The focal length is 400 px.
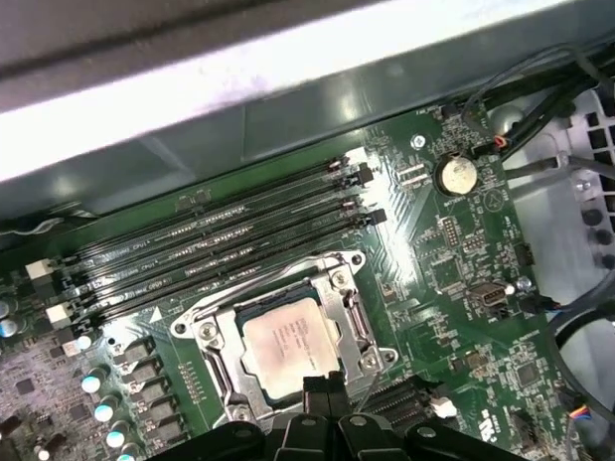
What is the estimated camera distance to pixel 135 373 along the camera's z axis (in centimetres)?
18.1

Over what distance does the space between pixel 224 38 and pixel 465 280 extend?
0.666 feet

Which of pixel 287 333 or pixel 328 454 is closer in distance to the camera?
pixel 328 454

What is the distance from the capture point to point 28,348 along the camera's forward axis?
178 millimetres

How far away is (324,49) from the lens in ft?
0.159

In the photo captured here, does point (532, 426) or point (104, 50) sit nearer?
point (104, 50)

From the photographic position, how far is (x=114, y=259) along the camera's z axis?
18.2cm

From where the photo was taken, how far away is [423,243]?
8.34 inches

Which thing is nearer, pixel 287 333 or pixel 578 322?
pixel 287 333

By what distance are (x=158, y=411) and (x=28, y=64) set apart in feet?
0.592

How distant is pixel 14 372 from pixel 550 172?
0.309m

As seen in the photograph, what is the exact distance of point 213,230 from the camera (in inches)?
7.48

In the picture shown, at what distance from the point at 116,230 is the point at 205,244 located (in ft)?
0.135

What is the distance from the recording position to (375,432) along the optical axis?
10.1cm

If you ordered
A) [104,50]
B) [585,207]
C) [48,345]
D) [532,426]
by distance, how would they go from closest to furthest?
[104,50]
[48,345]
[532,426]
[585,207]

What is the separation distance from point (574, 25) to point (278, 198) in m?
0.135

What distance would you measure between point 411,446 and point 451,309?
0.132m

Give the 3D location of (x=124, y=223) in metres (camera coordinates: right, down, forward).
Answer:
(-0.086, -0.004, 0.183)

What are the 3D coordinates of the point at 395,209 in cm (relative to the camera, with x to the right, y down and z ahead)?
(4.6, -1.1, 20.8)

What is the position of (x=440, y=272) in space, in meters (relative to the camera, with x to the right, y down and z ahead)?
(0.072, 0.023, 0.214)

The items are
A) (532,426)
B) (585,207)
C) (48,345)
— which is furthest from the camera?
(585,207)

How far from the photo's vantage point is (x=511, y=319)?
223 mm

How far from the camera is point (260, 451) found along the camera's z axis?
96mm
